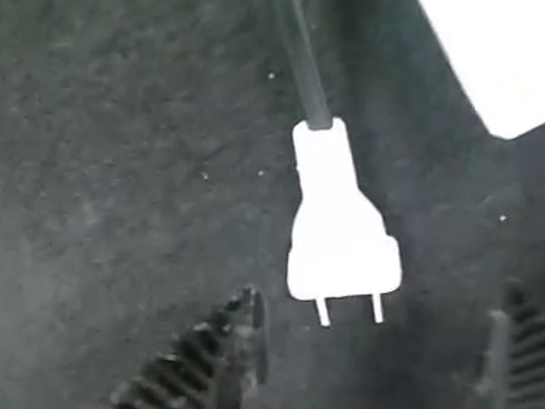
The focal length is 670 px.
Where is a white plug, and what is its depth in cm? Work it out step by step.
Location: (343, 255)
Edges: (345, 125), (345, 296)
Apparent size = 296 − 125 = 171 px
True size ≈ 3.5 cm
Distance = focal length × true size / apparent size = 670 × 3.5 / 171 = 13.7 cm
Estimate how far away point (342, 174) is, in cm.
13.3
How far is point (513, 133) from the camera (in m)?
0.115
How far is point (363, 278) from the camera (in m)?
0.135
